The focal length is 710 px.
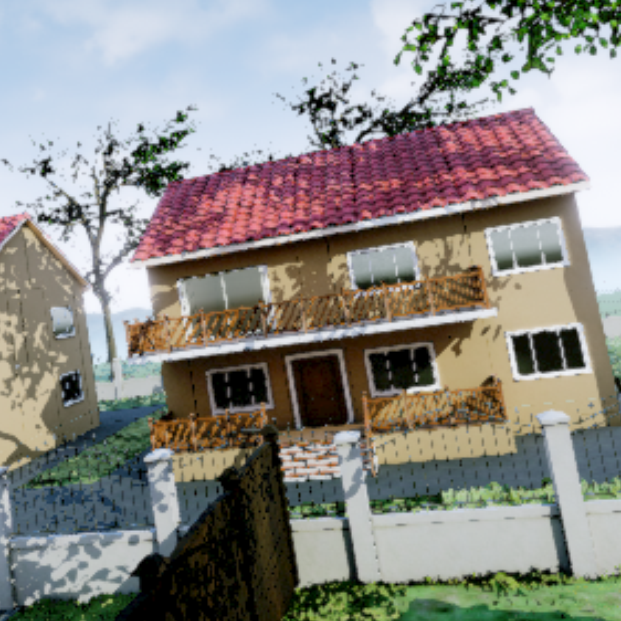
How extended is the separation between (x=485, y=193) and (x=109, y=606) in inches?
583

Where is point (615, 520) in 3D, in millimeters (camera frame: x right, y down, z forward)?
(4345, 3001, 11802)

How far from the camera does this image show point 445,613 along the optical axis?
1084cm

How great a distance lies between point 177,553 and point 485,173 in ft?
57.6

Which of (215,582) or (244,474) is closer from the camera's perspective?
(215,582)

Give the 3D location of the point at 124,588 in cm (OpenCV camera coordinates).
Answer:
(-340, 491, 1282)

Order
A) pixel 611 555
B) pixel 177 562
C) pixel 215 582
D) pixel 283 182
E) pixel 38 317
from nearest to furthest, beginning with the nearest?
pixel 177 562 < pixel 215 582 < pixel 611 555 < pixel 283 182 < pixel 38 317

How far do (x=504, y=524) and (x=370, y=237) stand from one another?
453 inches

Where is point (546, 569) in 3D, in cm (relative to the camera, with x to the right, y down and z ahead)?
(341, 381, 1196)

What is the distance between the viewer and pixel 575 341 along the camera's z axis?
70.7 ft

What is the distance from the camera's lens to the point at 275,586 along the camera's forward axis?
10.9 m

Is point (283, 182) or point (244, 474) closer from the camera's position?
point (244, 474)

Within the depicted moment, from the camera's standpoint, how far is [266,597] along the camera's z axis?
10278 millimetres

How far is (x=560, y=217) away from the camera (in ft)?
70.1

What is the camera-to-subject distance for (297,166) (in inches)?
1031

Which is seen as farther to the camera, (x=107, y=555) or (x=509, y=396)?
(x=509, y=396)

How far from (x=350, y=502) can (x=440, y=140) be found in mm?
16381

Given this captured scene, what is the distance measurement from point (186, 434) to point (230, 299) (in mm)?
9014

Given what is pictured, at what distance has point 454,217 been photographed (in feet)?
71.2

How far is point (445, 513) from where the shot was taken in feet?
39.6

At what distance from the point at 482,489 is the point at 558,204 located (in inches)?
354

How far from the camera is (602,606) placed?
10.7m

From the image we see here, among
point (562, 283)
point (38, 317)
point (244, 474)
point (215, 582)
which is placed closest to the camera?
point (215, 582)
